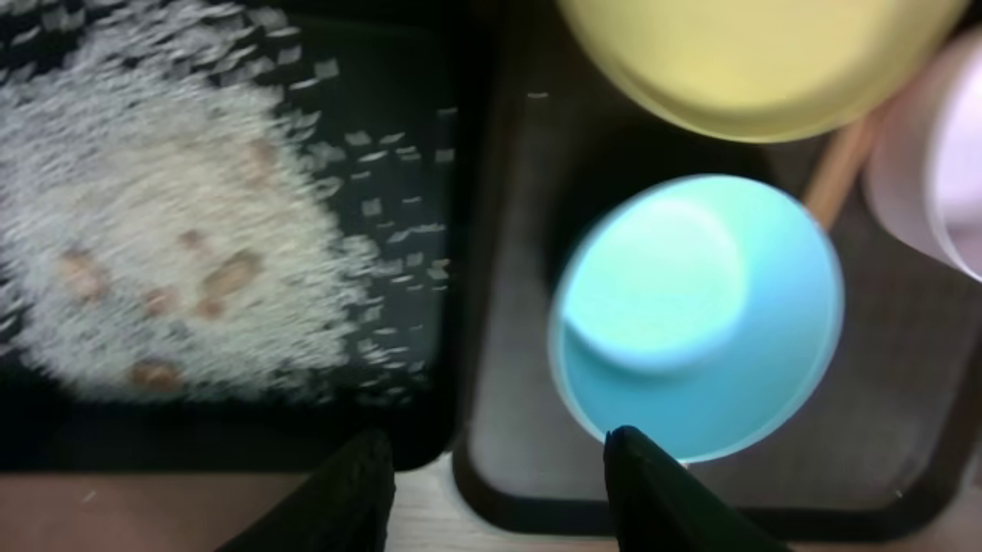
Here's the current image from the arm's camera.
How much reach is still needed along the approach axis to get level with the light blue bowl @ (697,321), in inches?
5.5 inches along the approach axis.
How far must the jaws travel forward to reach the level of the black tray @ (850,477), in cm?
Roughly 13.5 centimetres ahead of the tips.
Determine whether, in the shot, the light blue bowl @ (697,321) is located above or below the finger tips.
In the shot, the light blue bowl @ (697,321) is above the finger tips.
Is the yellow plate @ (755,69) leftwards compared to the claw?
No
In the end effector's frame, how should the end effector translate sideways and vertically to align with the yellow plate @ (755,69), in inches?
To center the yellow plate @ (755,69) on the tool axis, the gripper moves 4.6 inches right and 2.3 inches up.
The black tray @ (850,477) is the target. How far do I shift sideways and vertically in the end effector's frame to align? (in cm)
In the end effector's frame, pointing the fingers straight at the black tray @ (850,477) calls for a shift of 20.7 centimetres right and 15.8 centimetres down.
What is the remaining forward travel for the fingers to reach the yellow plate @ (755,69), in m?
That'd be 0.167 metres.
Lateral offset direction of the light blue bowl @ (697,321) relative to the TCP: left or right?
Should be right.
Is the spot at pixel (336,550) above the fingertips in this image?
No.
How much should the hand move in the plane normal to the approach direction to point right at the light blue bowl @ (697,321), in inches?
Move the gripper 3.9 inches right and 2.1 inches down.
